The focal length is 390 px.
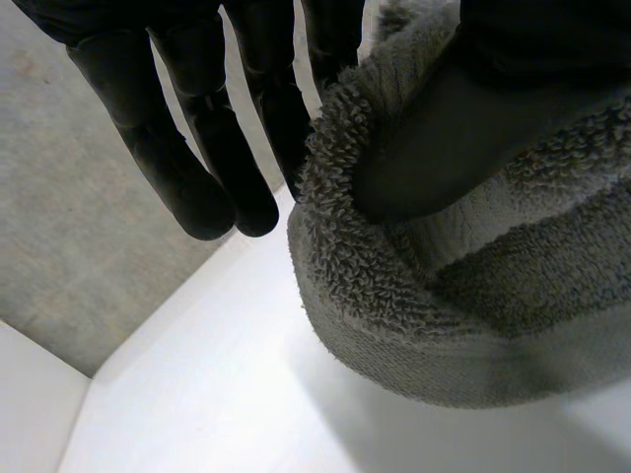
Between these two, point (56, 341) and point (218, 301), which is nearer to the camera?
point (218, 301)

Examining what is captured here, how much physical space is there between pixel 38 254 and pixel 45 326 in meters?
0.124

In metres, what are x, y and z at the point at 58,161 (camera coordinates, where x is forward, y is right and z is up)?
(0.613, -0.412, 0.126)

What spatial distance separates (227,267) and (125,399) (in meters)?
0.227

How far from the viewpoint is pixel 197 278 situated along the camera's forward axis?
67.5cm

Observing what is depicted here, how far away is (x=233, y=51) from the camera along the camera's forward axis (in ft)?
2.224

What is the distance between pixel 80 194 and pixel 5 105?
0.524 feet

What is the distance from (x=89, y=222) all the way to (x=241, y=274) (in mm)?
298

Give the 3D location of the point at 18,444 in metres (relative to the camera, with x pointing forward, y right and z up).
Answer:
(0.463, -0.359, -0.247)

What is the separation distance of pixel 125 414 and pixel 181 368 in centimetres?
9.5

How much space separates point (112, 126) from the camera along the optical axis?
24.86 inches

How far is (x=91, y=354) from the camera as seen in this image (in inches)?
26.58

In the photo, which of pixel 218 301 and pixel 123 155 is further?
pixel 123 155

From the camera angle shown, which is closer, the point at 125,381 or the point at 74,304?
the point at 125,381

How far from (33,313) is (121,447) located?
358 mm

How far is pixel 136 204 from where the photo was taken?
663mm

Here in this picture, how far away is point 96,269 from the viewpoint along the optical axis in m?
0.658

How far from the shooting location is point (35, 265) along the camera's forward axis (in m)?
0.624

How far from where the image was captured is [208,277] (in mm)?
638

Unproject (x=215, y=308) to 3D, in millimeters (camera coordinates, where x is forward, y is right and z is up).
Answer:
(522, -136, -94)

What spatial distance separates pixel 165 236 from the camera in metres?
0.688
